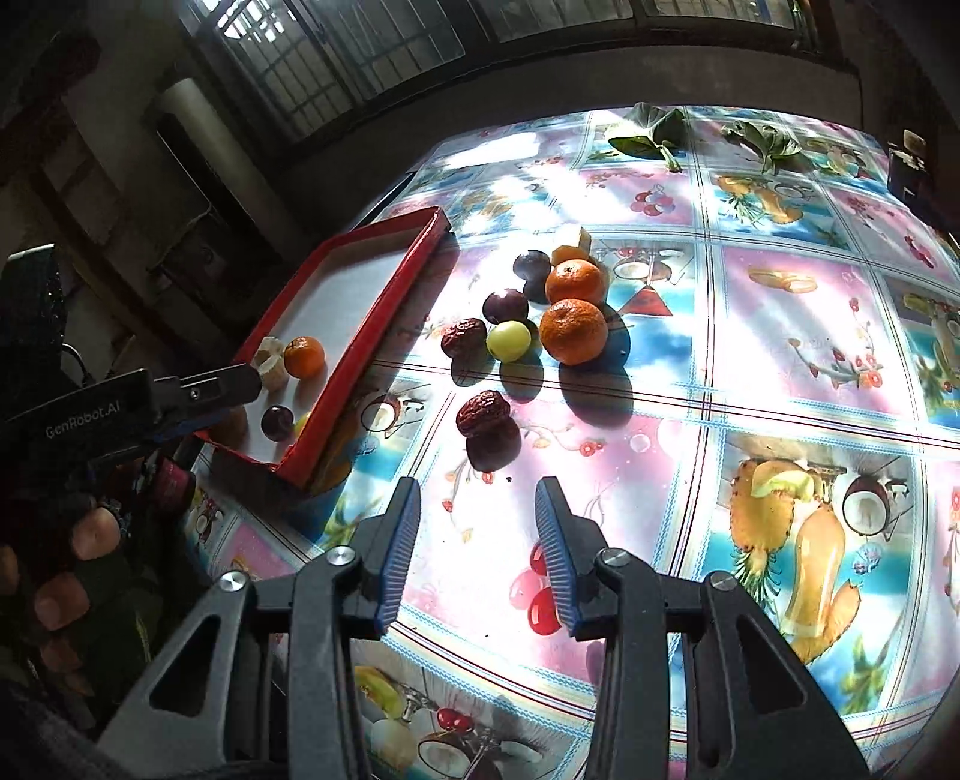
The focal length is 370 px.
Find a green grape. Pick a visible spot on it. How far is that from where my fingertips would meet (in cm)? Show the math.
Where the fingertips would meet: at (478, 497), depth ≈ 12.9 cm
Green grape: at (508, 339), depth ≈ 20.9 cm
Forward = object depth - fingertip depth = 20.9 - 12.9 = 8.0 cm
Right of the fingertips ≈ 1.8 cm
Down from the fingertips ≈ -6.8 cm
Total distance = √(forward² + right² + down²) = √(8.0² + 1.8² + (-6.8)²) = 10.7 cm
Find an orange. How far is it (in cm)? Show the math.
Pixel: (571, 326)
Edge pixels: (540, 341), (605, 320)
Size in pixels = √((605 - 540)² + (341 - 320)²) = 68 px
Real size ≈ 3.6 cm
Depth = focal length · real size / size in pixels = 370 · 3.6 / 68 = 19.6 cm
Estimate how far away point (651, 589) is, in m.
0.06
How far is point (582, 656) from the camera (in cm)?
11.5
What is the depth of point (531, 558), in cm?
15.0
